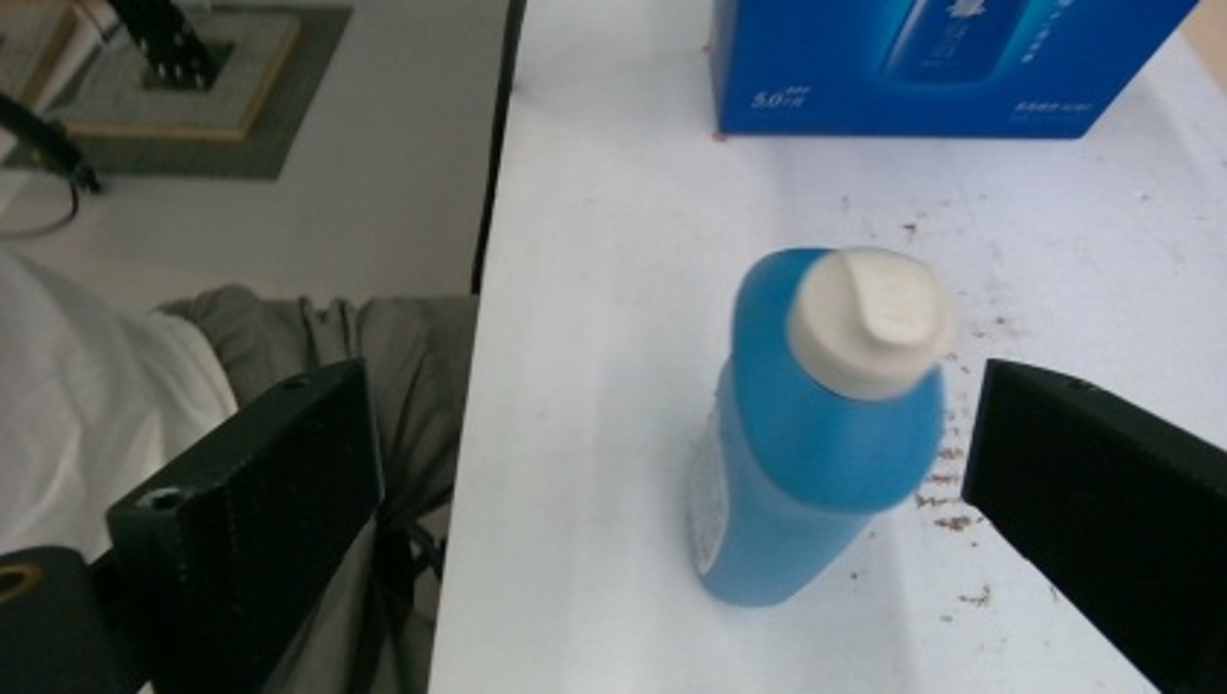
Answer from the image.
[INFO] the white cap est. width: 3.2 cm
[INFO] the white cap or the box nearer camera: the white cap
[INFO] the bottle at pixel (820, 443) z-depth: 14.5 cm
[INFO] Euclidean distance the bottle at pixel (820, 443) to the white cap at pixel (872, 316): 3.6 cm
